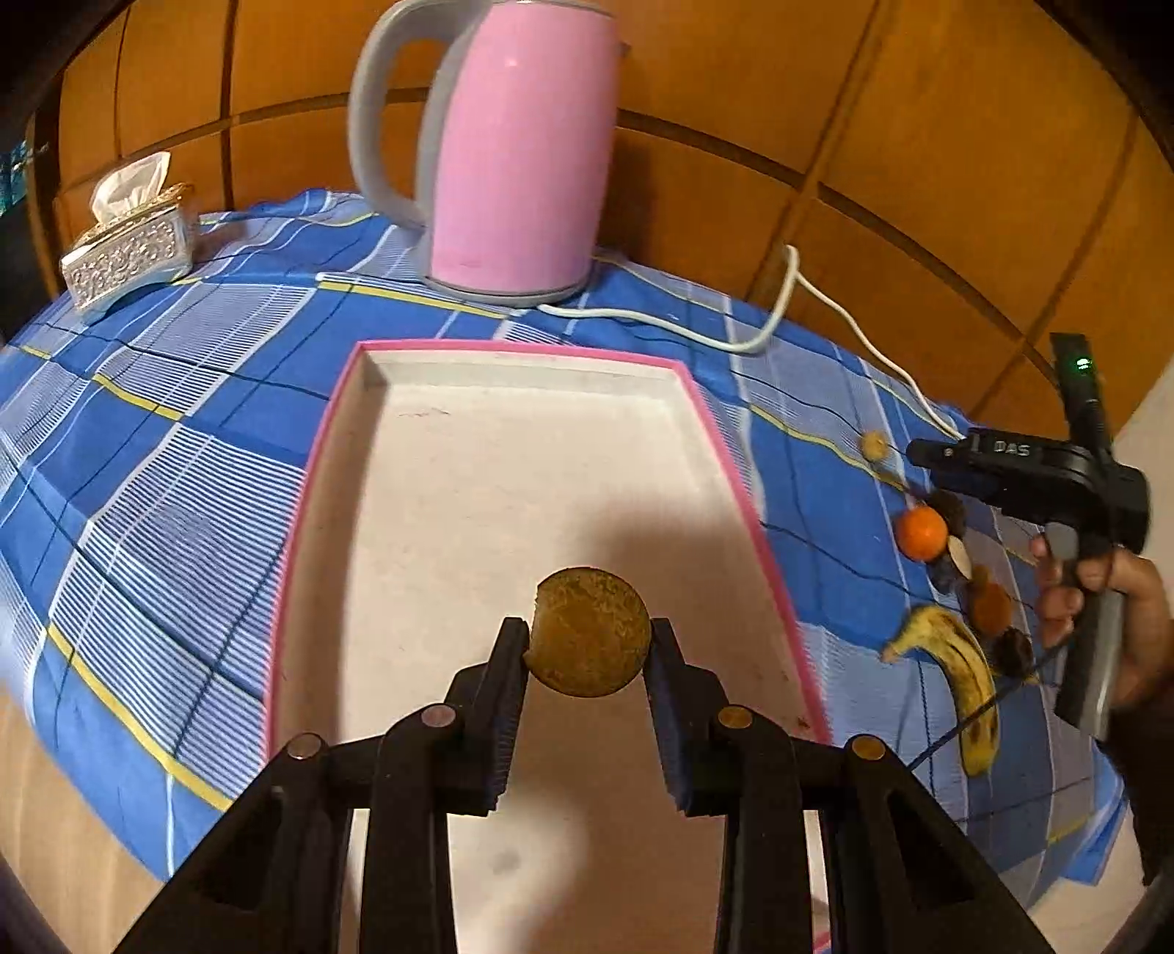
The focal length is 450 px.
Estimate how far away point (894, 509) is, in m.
0.285
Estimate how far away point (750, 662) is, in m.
0.171
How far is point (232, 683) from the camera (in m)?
0.124
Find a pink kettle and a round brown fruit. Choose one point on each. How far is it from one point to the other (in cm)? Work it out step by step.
Pink kettle: at (513, 147), depth ≈ 20.9 cm
Round brown fruit: at (590, 631), depth ≈ 9.9 cm
Offset in the image plane ≈ 25.4 cm
Depth offset = 20.9 − 9.9 = 11.0 cm
Total distance = √(offset in the image plane² + depth offset²) = √(25.4² + 11.0²) = 27.7 cm
